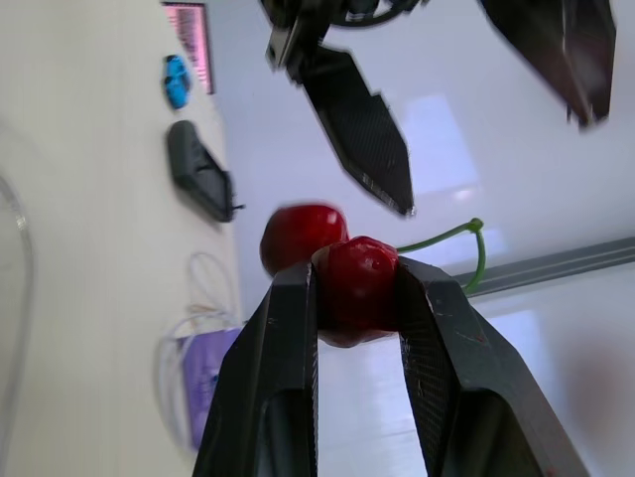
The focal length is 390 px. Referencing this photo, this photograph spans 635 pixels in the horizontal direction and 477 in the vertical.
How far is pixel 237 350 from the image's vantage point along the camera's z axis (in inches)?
2.66

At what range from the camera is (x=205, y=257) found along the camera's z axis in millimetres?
554

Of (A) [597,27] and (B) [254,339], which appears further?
(A) [597,27]

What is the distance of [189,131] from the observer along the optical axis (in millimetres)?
506

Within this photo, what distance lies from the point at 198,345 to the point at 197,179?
8.44 inches

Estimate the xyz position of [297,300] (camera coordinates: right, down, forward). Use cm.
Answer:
(-0.4, 1.2, 7.5)

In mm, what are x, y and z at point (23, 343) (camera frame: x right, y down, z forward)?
(-164, 58, 216)

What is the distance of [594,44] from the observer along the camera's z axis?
0.10 metres

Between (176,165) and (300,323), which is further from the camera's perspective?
(176,165)

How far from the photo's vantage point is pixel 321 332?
97 millimetres

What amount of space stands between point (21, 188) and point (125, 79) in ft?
0.77

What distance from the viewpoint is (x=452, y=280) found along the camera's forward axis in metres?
0.08

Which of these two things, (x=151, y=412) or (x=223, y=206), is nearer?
(x=151, y=412)

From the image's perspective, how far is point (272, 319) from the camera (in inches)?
2.74

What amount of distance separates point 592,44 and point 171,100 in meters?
0.55

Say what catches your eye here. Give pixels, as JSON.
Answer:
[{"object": "green stem", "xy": [475, 226]}]

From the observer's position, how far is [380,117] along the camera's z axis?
0.490 feet

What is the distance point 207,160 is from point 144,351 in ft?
1.00
